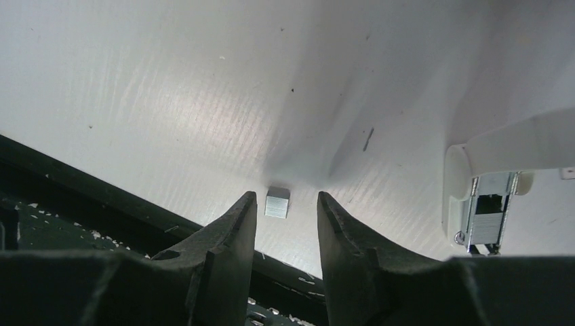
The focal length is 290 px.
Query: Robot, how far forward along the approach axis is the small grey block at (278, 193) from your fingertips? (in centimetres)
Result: 1 cm.
